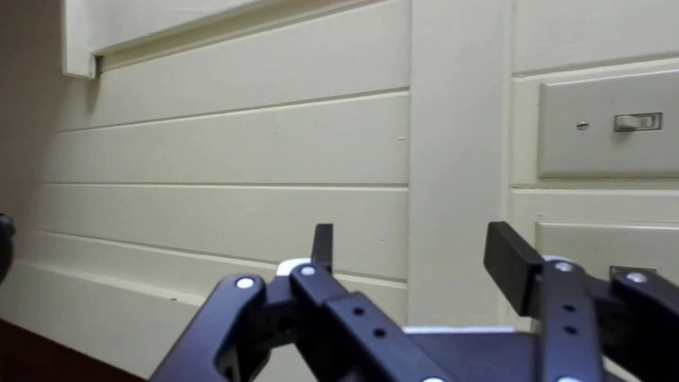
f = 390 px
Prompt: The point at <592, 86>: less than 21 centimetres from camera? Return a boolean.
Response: False

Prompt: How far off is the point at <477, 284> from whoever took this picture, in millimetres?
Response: 288

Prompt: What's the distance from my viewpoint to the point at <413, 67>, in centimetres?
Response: 30.9

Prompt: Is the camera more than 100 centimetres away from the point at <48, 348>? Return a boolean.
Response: False

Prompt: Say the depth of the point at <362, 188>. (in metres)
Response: 0.352

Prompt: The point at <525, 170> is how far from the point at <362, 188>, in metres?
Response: 0.135

